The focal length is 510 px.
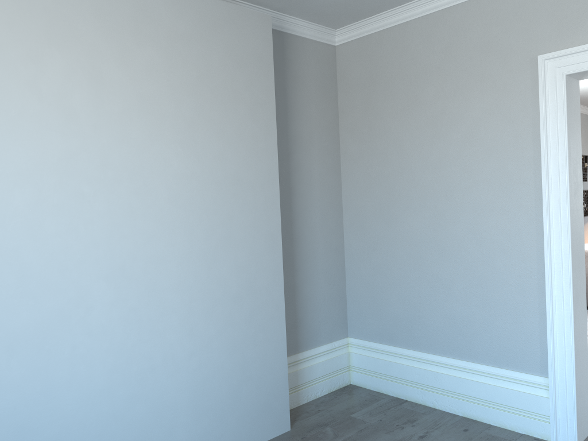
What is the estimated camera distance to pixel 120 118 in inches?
97.5

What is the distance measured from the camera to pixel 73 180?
232 cm

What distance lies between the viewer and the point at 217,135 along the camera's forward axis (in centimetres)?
287

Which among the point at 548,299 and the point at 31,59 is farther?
the point at 548,299

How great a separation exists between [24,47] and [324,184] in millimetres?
2245

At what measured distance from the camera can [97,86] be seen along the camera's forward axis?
2.40 meters

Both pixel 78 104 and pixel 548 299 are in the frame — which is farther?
pixel 548 299

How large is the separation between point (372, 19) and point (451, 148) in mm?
1120

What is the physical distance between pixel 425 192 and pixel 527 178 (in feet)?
2.25

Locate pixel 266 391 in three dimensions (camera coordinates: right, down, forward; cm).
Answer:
(-17, 106, 309)

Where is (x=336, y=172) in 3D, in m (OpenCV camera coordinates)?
(0.33, -0.35, 3.98)

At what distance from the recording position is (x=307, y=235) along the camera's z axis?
12.3ft

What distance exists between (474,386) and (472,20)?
230 centimetres

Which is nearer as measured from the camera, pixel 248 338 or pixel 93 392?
pixel 93 392

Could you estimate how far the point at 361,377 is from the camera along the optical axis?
3.91 meters

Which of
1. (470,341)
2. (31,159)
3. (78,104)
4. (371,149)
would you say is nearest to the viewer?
(31,159)

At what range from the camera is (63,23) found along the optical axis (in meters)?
2.30

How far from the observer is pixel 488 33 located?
3107mm

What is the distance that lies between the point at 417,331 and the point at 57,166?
2.54m

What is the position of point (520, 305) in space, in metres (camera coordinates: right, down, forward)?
(1.36, 0.53, 3.05)

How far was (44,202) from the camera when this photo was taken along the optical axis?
2230mm

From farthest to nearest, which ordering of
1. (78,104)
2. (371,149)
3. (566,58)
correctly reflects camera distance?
1. (371,149)
2. (566,58)
3. (78,104)

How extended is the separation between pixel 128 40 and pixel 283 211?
1546 mm
